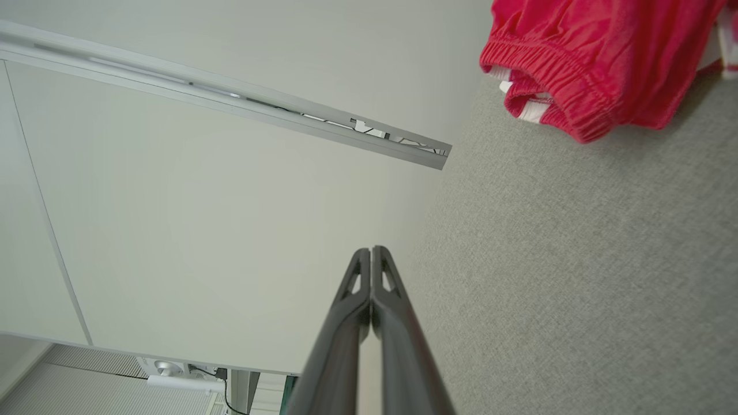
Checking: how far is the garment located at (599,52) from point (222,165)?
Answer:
723mm.
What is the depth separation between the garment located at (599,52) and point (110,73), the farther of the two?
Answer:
413mm.
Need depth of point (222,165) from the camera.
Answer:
681mm.
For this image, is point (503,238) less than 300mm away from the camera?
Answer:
Yes.
